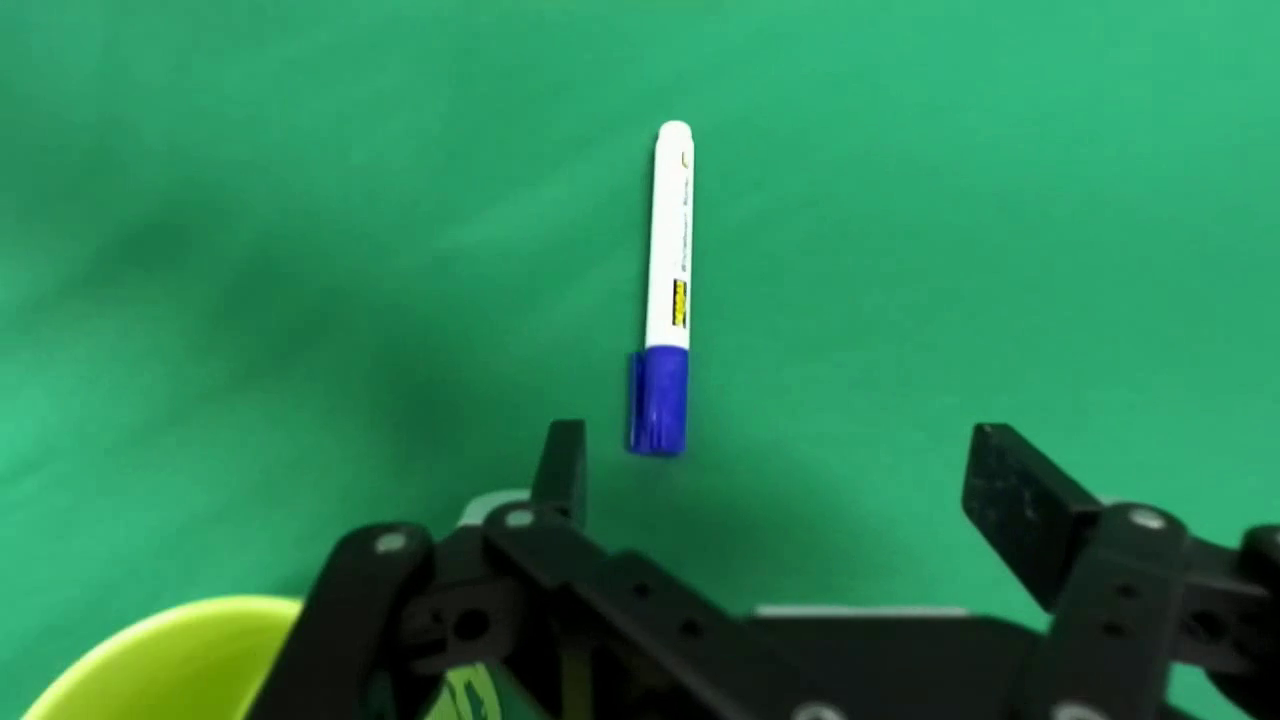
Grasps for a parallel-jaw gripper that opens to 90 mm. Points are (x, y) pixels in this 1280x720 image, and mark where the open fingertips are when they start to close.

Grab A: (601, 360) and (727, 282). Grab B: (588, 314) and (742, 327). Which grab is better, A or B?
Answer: B

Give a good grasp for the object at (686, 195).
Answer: [[611, 295], [719, 298]]

